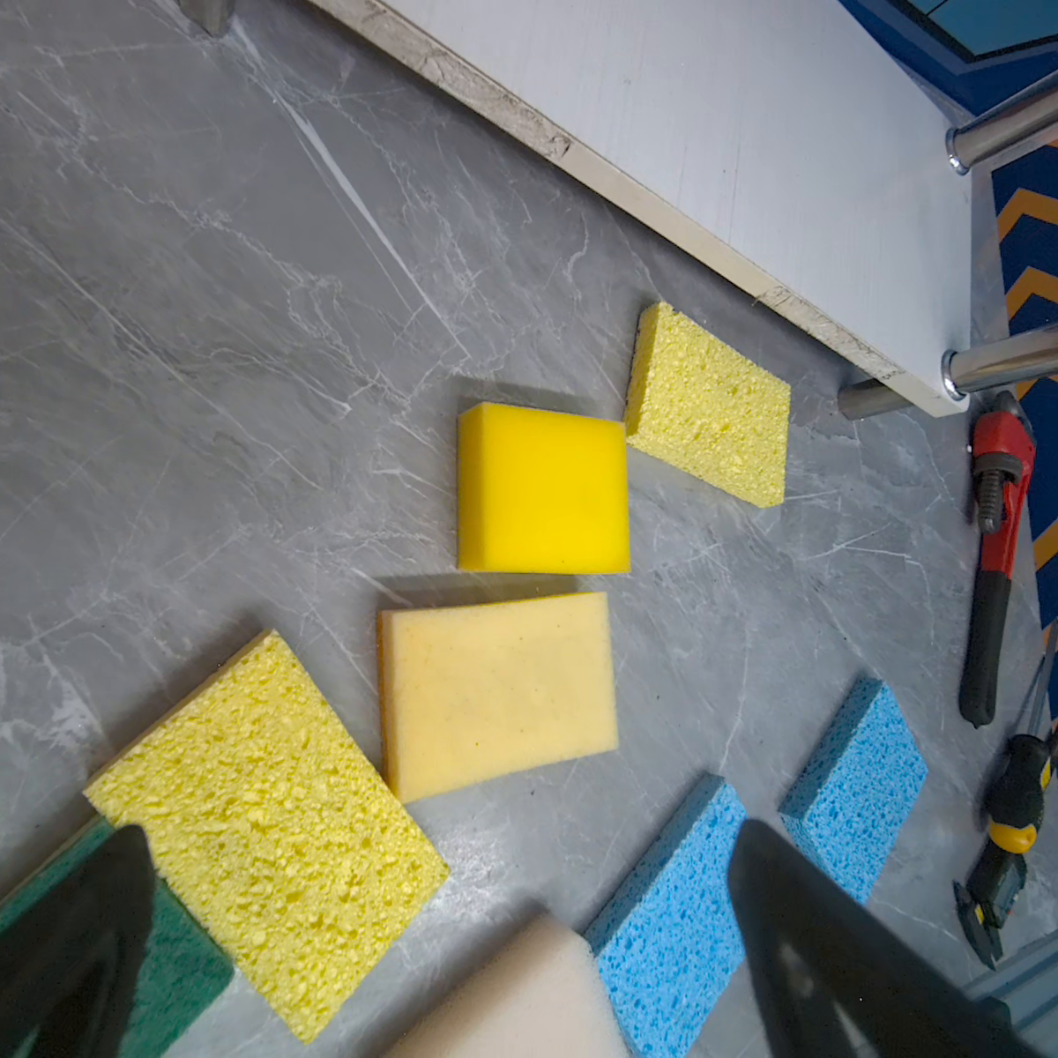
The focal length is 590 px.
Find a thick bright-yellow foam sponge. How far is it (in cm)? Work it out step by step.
Pixel: (291, 850)
Endpoints: (176, 708), (387, 949)
Size in pixels = √((387 - 176)² + (949 - 708)²) = 320 px
Physical size ≈ 11.9 cm
Depth = focal length · physical size / size in pixels = 590 · 11.9 / 320 = 21.9 cm
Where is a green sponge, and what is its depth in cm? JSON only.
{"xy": [185, 975], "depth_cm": 19.3}
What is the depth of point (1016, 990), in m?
0.453
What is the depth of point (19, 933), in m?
0.070
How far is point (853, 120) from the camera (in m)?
0.352
